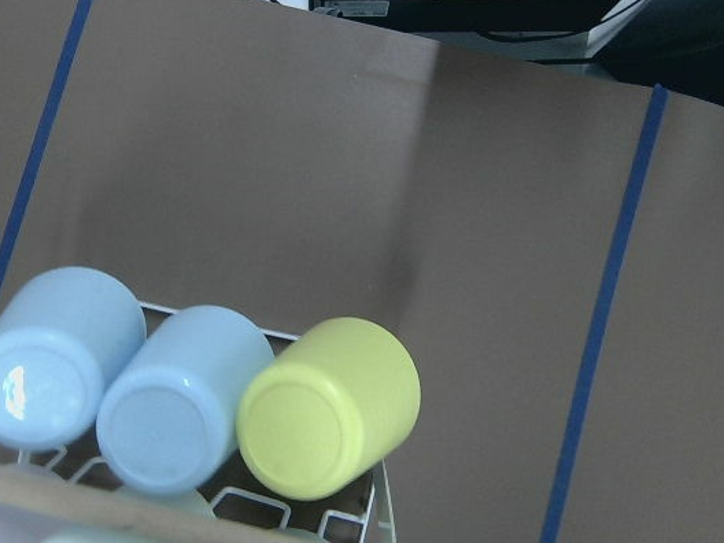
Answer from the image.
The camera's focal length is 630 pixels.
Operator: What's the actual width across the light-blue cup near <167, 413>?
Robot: About 57 mm.
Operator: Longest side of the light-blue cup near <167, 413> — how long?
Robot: About 93 mm.
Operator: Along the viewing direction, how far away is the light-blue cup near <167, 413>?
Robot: About 264 mm.
